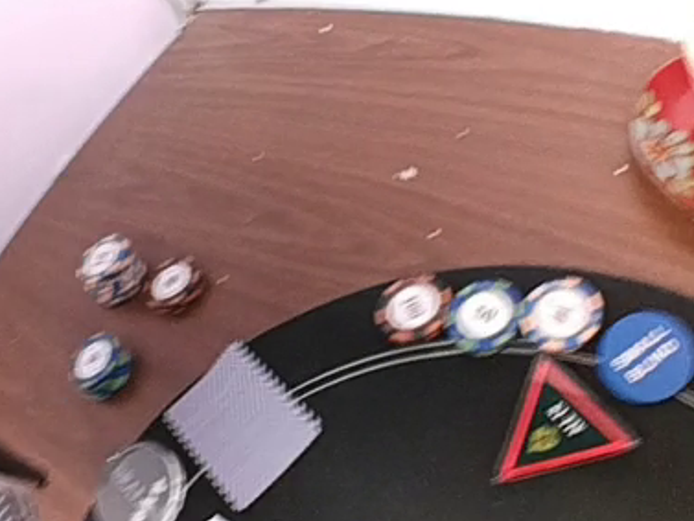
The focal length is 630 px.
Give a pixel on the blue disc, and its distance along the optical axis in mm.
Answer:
(647, 356), 282 mm

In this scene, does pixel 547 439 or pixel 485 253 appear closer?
pixel 547 439

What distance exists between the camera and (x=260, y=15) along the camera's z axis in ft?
1.987

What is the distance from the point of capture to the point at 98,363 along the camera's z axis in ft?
1.276

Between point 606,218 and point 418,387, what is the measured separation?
146 millimetres

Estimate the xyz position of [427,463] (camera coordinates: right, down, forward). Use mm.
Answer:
(40, 100, 296)

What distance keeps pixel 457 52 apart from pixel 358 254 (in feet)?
0.644

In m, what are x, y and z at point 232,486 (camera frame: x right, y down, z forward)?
(-0.062, 0.123, 0.322)

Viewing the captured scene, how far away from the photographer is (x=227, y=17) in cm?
63.1

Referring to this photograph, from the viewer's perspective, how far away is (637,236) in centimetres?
32.7

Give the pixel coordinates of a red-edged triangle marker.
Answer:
(553,422)

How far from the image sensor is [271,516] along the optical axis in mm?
306

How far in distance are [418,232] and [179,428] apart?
187 mm

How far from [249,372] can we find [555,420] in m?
0.176

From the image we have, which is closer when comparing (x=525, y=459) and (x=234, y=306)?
(x=525, y=459)

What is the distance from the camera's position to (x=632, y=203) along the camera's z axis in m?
0.340

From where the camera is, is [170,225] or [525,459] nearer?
[525,459]

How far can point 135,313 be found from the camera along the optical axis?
16.80 inches

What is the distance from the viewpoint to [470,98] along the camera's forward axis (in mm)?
432
